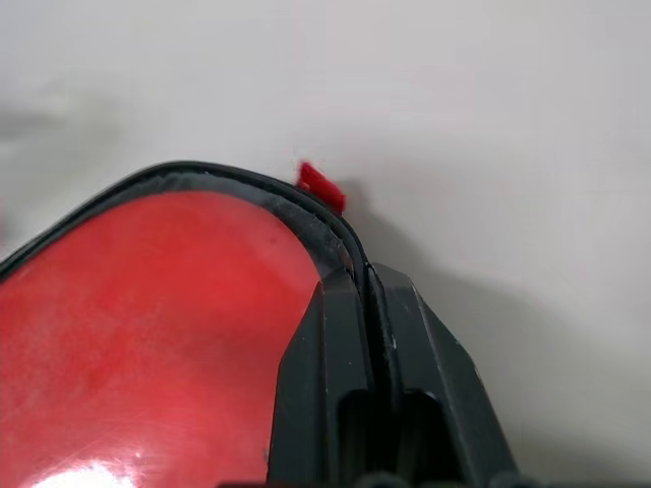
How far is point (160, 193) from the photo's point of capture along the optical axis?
139 mm

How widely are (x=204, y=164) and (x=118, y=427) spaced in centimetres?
8.5

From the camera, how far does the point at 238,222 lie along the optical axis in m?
0.12

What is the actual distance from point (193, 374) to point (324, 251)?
4.6 centimetres

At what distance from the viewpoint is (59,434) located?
0.351ft

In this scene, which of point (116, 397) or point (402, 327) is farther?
point (116, 397)

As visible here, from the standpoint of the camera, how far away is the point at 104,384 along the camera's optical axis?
0.356 feet

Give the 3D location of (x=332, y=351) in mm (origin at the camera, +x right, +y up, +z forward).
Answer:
(2, -18, 65)

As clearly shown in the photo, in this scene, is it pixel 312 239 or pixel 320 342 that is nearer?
pixel 320 342

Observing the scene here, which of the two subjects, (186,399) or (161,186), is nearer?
(186,399)

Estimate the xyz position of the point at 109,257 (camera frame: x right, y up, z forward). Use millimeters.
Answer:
(-69, -5, 128)

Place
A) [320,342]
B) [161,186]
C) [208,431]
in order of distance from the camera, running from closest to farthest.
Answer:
1. [320,342]
2. [208,431]
3. [161,186]

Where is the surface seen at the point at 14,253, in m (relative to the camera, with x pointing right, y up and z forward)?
(-0.134, -0.005, 0.171)

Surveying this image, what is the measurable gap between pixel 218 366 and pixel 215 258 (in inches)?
1.20

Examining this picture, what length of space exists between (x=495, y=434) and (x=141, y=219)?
0.391 feet

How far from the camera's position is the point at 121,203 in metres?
0.15

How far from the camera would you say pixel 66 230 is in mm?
152

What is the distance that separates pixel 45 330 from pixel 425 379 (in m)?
0.12

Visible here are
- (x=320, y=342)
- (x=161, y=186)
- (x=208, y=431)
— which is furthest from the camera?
(x=161, y=186)

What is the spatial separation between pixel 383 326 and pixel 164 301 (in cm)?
7.0

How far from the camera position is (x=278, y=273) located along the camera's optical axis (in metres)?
0.11

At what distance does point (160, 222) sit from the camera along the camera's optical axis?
127mm

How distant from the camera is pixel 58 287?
0.13 meters
